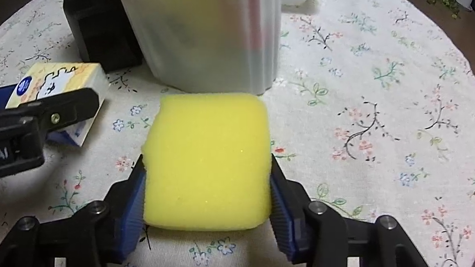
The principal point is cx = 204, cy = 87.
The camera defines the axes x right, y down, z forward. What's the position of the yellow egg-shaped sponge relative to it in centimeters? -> 0.0, 2.2, 10.6
